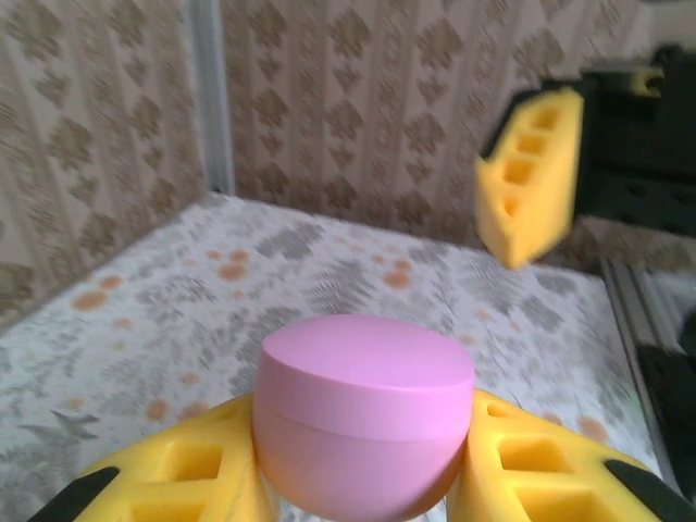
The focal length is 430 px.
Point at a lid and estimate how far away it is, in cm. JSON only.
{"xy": [353, 375], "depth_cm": 6.3}
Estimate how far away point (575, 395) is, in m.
0.47
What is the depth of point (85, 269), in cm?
61.9
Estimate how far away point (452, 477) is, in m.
0.07
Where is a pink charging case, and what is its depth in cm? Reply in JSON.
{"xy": [363, 397], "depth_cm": 6.0}
